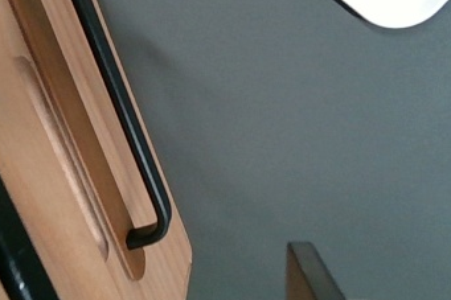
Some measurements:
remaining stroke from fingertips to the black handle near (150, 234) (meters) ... 0.138
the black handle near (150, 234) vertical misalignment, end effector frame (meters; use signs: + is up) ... -0.057
